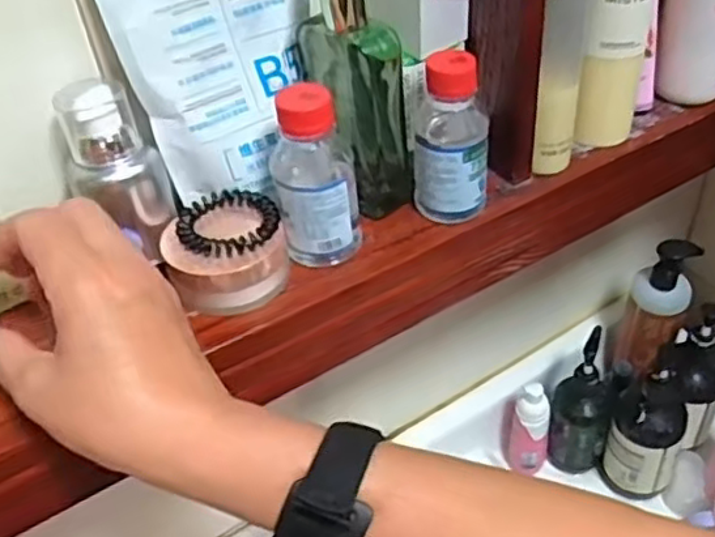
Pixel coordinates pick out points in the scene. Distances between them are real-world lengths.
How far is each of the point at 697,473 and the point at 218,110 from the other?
24.72 inches

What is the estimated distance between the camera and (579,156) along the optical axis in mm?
514

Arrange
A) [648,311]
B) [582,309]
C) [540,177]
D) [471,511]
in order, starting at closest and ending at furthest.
1. [471,511]
2. [540,177]
3. [648,311]
4. [582,309]

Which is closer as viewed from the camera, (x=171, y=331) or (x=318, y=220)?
(x=171, y=331)

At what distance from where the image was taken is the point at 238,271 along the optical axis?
428 millimetres

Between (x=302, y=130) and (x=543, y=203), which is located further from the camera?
(x=543, y=203)

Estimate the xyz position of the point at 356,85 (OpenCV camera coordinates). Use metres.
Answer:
(0.000, -0.104, 0.441)

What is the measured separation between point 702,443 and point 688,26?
1.586 ft

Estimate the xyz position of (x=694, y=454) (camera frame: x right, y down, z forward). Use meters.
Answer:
(0.364, 0.201, 0.781)

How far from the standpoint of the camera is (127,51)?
40.4cm

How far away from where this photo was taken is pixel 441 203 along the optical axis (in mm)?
463

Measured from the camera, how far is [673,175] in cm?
56.8

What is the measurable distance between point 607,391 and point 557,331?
0.416 feet

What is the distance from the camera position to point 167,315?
0.357 m

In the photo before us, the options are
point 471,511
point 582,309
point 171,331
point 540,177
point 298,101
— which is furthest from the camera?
point 582,309

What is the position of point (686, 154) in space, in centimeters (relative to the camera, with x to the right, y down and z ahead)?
(25.5, -8.9, 56.1)

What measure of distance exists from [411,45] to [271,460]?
0.252m

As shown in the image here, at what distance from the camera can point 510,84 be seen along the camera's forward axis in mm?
457

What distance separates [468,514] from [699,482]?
1.871ft

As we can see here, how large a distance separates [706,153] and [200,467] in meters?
0.455

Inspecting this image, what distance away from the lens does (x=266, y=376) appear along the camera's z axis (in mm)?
440

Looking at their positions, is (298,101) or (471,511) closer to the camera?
(471,511)

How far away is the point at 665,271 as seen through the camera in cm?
74.1
